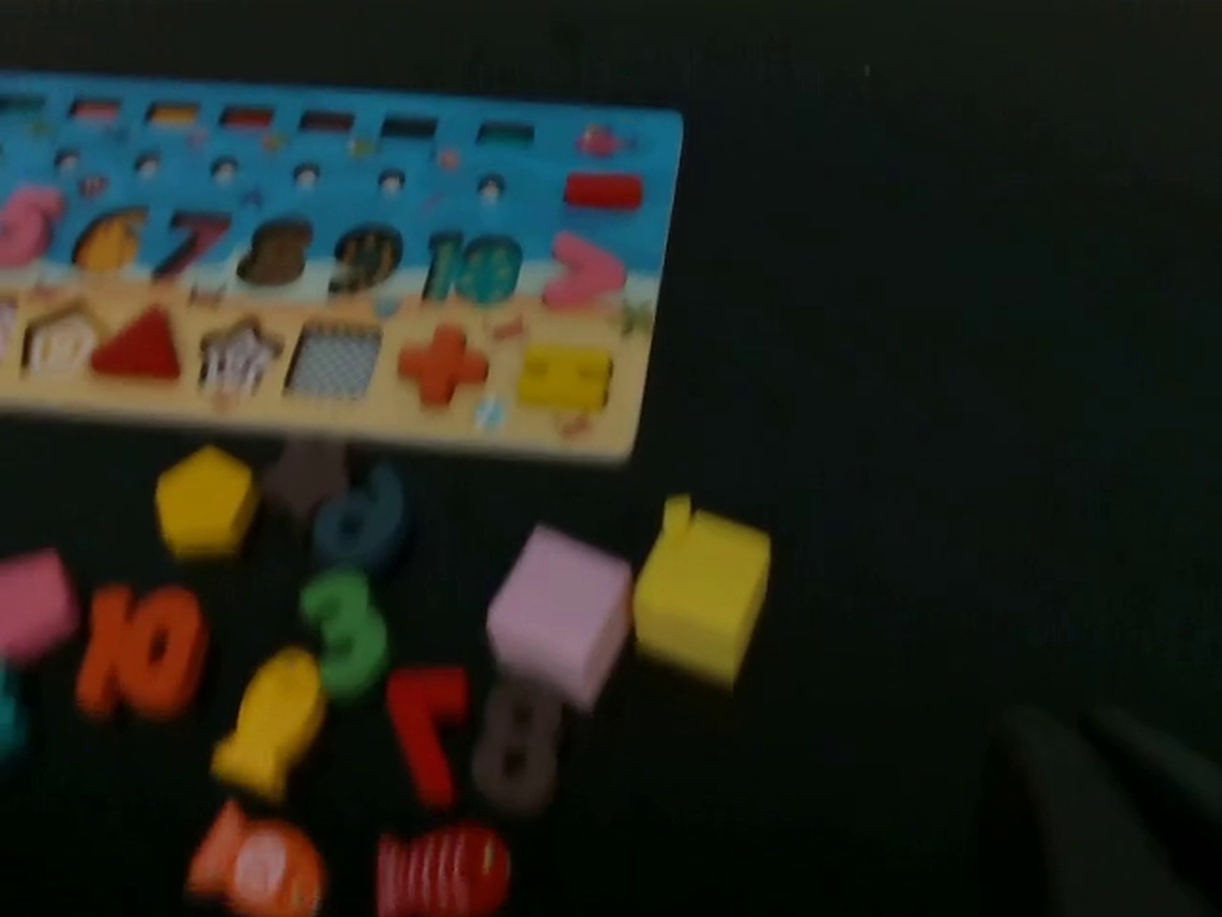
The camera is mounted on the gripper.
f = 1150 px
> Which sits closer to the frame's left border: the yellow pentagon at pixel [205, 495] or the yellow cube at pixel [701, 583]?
the yellow pentagon
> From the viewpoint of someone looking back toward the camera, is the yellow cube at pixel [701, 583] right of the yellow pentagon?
no
